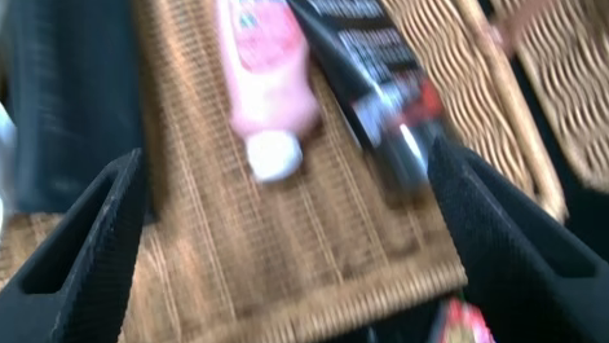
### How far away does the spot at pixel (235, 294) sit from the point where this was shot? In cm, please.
Roughly 22.5 cm.

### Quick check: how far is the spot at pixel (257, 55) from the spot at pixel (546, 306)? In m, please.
About 0.179 m, straight-line.

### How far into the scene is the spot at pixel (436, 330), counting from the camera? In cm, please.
It's 24.0 cm away.

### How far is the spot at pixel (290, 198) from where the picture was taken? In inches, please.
Its depth is about 9.5 in.

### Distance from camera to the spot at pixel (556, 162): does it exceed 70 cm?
no

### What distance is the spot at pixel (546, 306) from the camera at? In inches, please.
About 3.1 in from the camera.

